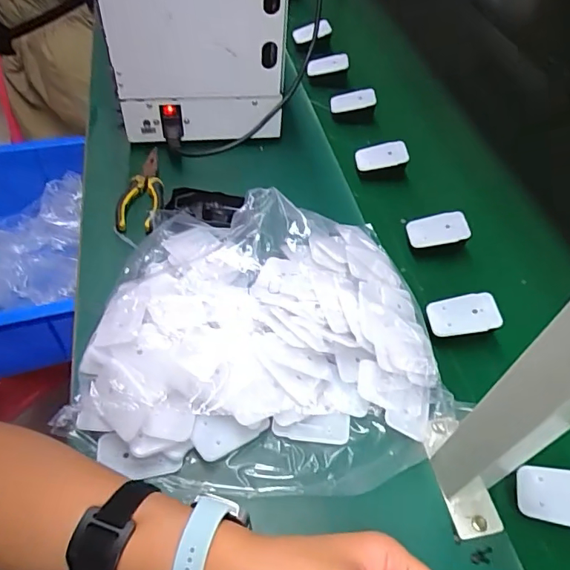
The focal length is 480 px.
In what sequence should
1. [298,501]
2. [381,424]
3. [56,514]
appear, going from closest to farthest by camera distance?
[56,514]
[298,501]
[381,424]

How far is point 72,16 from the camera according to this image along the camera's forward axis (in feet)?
4.12

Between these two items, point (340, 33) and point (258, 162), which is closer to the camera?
point (258, 162)

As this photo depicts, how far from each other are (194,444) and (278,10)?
1.583 ft

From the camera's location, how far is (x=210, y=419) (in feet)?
1.39

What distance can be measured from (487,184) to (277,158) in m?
0.63

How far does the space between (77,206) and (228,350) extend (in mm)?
483

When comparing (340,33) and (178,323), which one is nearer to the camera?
(178,323)

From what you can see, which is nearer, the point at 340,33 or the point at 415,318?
the point at 415,318

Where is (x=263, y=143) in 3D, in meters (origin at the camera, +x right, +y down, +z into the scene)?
(-0.032, -0.207, 0.704)

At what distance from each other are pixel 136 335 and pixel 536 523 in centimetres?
37.2

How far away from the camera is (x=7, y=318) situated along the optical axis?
62.7cm

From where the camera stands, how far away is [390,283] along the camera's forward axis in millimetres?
520

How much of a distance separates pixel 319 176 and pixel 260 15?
224 millimetres

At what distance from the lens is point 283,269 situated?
502 mm

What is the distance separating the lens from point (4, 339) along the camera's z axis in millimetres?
667

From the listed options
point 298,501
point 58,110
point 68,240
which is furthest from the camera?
point 58,110

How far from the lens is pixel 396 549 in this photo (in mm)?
298

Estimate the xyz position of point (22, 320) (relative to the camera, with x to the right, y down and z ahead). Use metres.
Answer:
(-0.345, 0.047, 0.633)

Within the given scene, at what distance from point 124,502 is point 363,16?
1260 mm

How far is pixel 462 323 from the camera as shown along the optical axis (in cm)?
49.8

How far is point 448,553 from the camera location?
0.38m

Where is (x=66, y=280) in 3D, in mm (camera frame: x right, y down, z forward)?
(-344, -8, 759)
